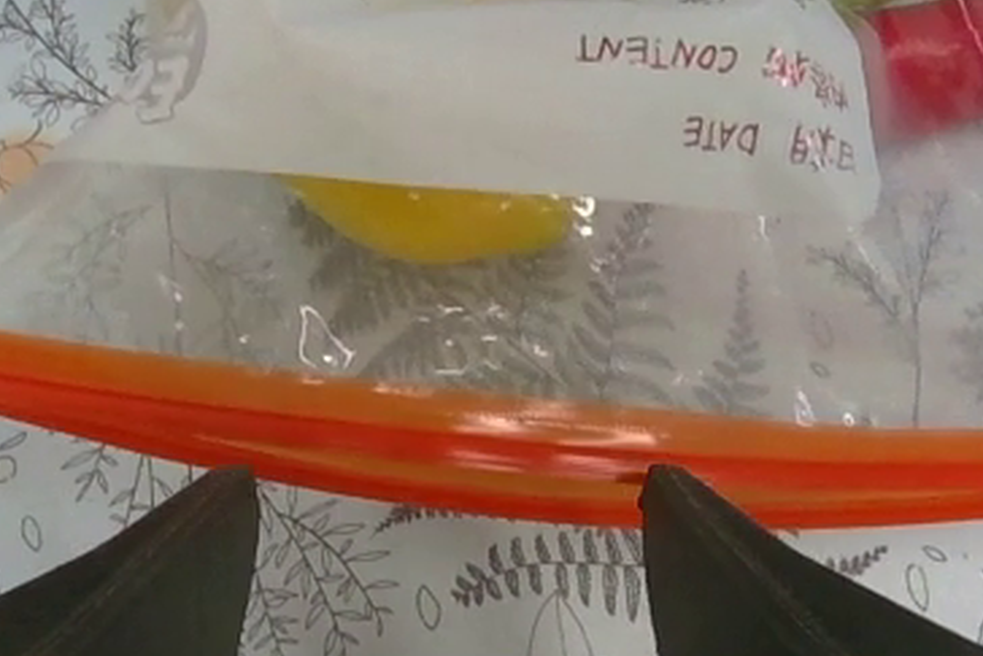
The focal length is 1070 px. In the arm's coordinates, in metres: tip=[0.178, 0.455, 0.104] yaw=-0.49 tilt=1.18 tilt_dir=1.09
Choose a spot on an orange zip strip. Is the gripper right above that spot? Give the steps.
Orange zip strip: at (498, 454)
Where the gripper would land: (461, 565)
Offset right in the picture ≈ 0.008 m
Offset up in the picture ≈ 0.012 m
Picture right, in the arm's axes = (cos(yaw), sin(yaw)) = (cos(-0.49), sin(-0.49)) = (0.882, -0.471)
Picture up, in the arm's axes = (-sin(yaw), cos(yaw)) = (0.471, 0.882)
Move = offset right × picture right + offset up × picture up = 0.008 × (0.882, -0.471) + 0.012 × (0.471, 0.882) = (0.013, 0.007) m
New position = tip + move = (0.178, 0.455) + (0.013, 0.007) = (0.191, 0.462) m
Distance to move = √(0.013² + 0.007²) = 0.015 m
Lined up (within 0.02 m)? 0.015 < 0.02, so yes
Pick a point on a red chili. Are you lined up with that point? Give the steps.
Red chili: at (978, 55)
Where the gripper would land: (461, 565)
Offset right in the picture ≈ 0.114 m
Offset up in the picture ≈ 0.106 m
Picture right, in the arm's axes = (cos(yaw), sin(yaw)) = (cos(-0.49), sin(-0.49)) = (0.882, -0.471)
Picture up, in the arm's axes = (-sin(yaw), cos(yaw)) = (0.471, 0.882)
Move = offset right × picture right + offset up × picture up = 0.114 × (0.882, -0.471) + 0.106 × (0.471, 0.882) = (0.150, 0.040) m
New position = tip + move = (0.178, 0.455) + (0.150, 0.040) = (0.328, 0.495) m
Distance to move = √(0.150² + 0.040²) = 0.155 m
Lined up (within 0.02 m)? 0.155 ≥ 0.02, so no
